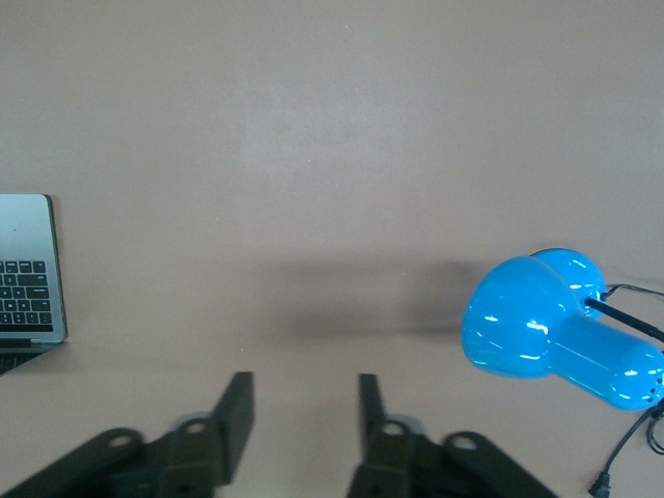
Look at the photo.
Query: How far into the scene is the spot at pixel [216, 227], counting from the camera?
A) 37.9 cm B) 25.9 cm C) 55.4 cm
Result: C)
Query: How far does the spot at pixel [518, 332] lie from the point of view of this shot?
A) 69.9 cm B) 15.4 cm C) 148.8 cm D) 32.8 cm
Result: D)
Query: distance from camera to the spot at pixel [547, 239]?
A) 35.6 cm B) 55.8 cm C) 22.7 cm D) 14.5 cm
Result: B)
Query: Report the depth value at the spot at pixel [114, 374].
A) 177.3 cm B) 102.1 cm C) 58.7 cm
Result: C)
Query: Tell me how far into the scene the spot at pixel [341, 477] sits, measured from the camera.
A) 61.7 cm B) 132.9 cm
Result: A)
